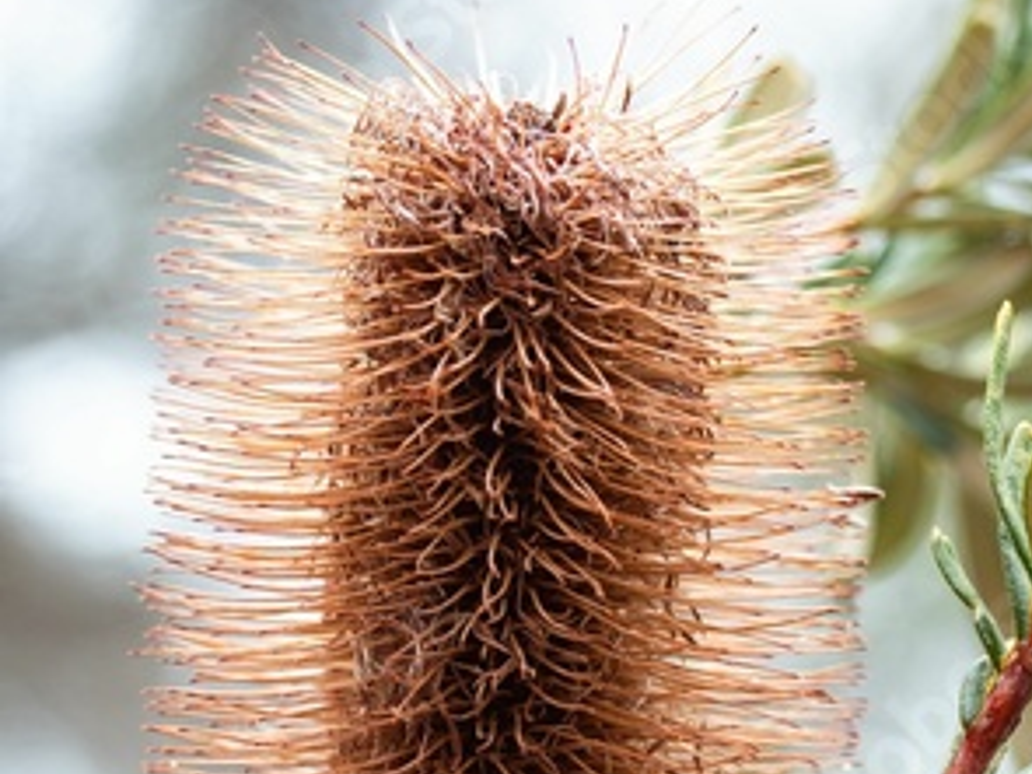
Operator: What's the depth to the brown flower cone in mm?
Robot: It's roughly 392 mm from the lens.
Operator: The surface at <725, 670> and the narrow green leaf at pixel <1009, 474>: distance in mm?
Robot: About 62 mm apart.
Operator: How much distance lies between the brown flower cone at pixel <512, 632> and the surface at <467, 330>, point to point in mm?
Robot: Somewhere around 33 mm.
